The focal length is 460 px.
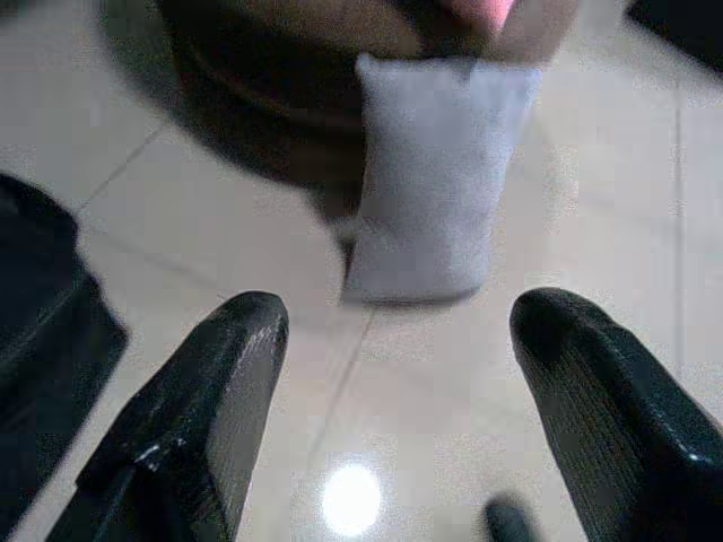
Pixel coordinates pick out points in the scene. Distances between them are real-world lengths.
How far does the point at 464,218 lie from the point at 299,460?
437mm

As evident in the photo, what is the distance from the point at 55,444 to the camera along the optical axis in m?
0.572

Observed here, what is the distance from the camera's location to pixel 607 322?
3.12 inches

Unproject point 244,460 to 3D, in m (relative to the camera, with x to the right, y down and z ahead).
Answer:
(-0.020, 0.032, 0.077)

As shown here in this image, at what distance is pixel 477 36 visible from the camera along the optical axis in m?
0.672

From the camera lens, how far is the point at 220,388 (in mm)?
66

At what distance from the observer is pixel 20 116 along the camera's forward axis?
0.873 metres

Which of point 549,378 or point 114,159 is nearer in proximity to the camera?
point 549,378

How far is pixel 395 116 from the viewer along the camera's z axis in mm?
636

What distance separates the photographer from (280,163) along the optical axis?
2.975 feet

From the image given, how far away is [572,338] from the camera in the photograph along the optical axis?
8.0 cm

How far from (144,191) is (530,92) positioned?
68.4 centimetres

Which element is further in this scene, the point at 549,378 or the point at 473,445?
the point at 473,445

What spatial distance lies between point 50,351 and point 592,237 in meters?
0.973

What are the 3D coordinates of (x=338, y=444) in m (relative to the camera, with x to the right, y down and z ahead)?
(-0.039, 0.257, 0.679)

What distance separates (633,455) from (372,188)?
26.54 inches

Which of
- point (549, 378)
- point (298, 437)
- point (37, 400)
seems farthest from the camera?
point (298, 437)

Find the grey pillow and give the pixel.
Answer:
(430, 168)
